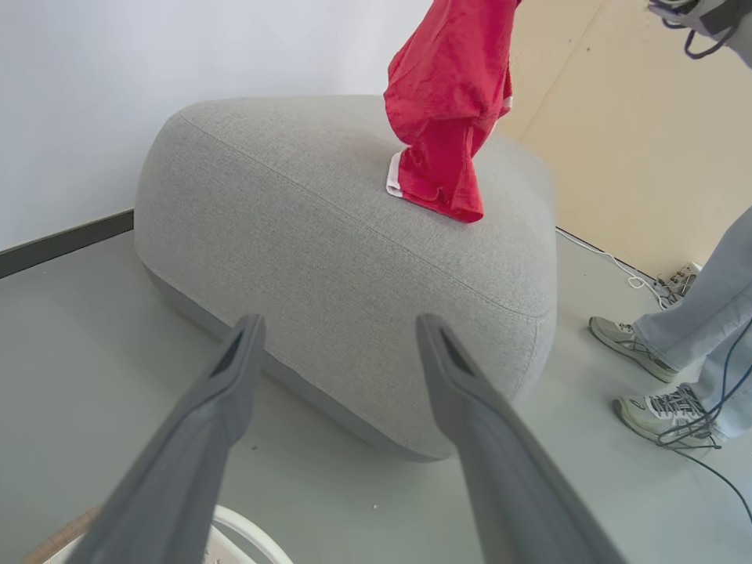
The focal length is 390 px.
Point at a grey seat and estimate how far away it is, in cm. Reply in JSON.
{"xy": [334, 220], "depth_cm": 40.0}
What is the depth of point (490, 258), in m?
0.397
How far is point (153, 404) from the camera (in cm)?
50.1
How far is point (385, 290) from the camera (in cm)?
39.1
